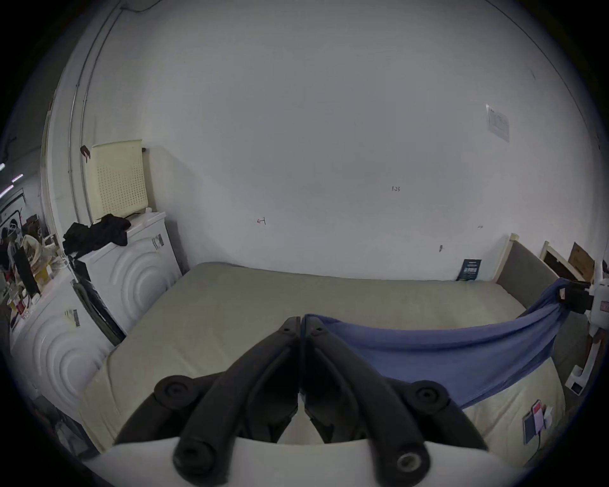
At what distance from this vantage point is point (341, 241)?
87.7 cm

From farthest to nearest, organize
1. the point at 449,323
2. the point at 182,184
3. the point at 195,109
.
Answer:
the point at 182,184 > the point at 195,109 > the point at 449,323

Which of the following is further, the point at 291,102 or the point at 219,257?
the point at 219,257

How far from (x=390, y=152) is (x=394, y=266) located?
579 mm

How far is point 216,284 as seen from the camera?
32.30 inches

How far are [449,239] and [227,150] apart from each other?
125.2 cm

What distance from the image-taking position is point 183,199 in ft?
2.999

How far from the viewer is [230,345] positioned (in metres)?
0.526

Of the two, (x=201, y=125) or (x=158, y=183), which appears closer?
(x=201, y=125)

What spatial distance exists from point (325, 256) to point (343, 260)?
9.6 centimetres

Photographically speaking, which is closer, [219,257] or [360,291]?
[360,291]

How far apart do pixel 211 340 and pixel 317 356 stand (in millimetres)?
640

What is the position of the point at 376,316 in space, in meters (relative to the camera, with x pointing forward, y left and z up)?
(0.657, -0.289, -0.293)

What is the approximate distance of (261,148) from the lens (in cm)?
74.4

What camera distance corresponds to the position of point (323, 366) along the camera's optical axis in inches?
2.76

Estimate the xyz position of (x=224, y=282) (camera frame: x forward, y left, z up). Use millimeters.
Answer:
(847, 410, -192)

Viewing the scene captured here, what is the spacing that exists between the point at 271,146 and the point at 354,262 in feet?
2.300

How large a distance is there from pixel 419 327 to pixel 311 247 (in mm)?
625

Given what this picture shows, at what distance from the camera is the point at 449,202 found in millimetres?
702

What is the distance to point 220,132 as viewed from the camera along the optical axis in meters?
0.724

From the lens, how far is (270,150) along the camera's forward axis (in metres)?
0.743

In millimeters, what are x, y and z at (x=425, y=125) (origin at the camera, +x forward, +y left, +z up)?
(578, -546, 539)

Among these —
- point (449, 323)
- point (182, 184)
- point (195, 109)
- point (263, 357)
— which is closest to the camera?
point (263, 357)
